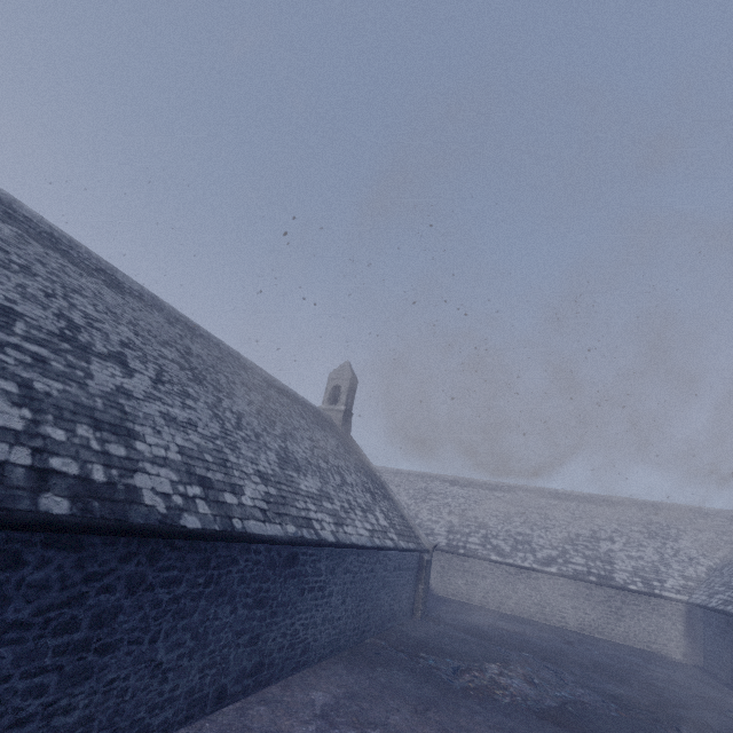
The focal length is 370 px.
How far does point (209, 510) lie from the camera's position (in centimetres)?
648

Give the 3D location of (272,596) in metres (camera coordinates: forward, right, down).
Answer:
(7.83, -2.02, 4.91)

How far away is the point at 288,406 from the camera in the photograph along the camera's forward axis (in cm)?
1623

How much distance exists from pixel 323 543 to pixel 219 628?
3247 mm

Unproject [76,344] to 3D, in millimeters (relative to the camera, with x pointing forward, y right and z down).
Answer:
(6863, -5437, -418)

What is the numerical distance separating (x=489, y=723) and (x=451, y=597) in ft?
61.7

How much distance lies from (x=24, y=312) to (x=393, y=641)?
45.6 feet

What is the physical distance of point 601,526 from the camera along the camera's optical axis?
87.0 ft

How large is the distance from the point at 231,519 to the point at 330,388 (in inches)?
668

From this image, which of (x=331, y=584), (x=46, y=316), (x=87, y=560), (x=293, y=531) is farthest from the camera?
(x=331, y=584)

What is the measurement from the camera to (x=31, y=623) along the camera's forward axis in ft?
13.4

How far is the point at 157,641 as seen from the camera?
17.9 feet

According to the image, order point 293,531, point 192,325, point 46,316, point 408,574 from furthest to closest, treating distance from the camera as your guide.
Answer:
point 408,574, point 192,325, point 293,531, point 46,316

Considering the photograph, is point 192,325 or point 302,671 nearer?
point 302,671

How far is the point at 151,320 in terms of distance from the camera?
10.9 metres

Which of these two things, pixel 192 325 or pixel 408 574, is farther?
pixel 408 574

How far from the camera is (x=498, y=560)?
24641 mm

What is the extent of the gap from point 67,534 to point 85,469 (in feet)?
2.80

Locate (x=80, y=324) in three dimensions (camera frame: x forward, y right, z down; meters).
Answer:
(7.52, -5.86, -0.86)

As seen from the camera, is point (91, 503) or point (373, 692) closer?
point (91, 503)

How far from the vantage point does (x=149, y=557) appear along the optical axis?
5.34 meters

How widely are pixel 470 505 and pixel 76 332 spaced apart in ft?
98.1

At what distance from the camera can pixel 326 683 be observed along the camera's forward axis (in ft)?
27.7
